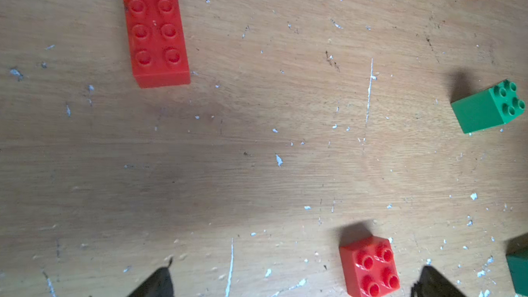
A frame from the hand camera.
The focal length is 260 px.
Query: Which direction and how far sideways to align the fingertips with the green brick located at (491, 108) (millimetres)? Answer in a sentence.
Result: Taken left-right from the claw, the green brick located at (491, 108) is located 179 millimetres to the right.
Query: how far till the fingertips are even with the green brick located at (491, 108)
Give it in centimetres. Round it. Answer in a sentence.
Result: The axial distance from the jaws to the green brick located at (491, 108) is 15 centimetres.
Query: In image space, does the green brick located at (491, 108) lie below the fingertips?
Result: No.
